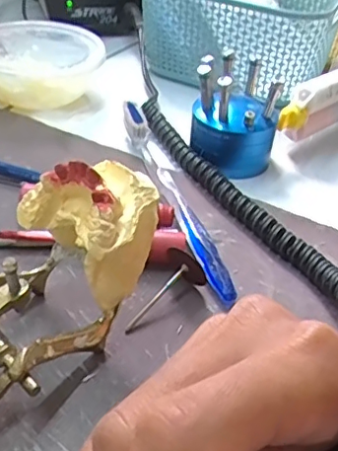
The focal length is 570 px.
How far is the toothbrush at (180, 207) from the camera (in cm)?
34.5
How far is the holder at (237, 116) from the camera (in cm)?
38.8
